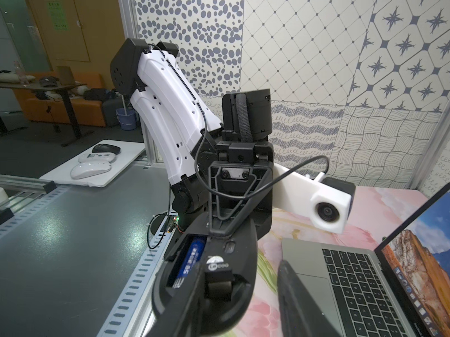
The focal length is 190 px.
<question>If the laptop near 352,277 gets towed away from the middle of the image, which side goes first, right or left?</question>
<answer>Right</answer>
<question>To bring the wireless mouse receiver near 219,270 horizontally closer to the laptop near 352,277, is moving it rightward in the image the wrong way?</question>
<answer>No</answer>
<question>Suppose a person claims the laptop near 352,277 is farther from the lens than the wireless mouse receiver near 219,270. Is that person wrong or right?</question>
<answer>Right</answer>
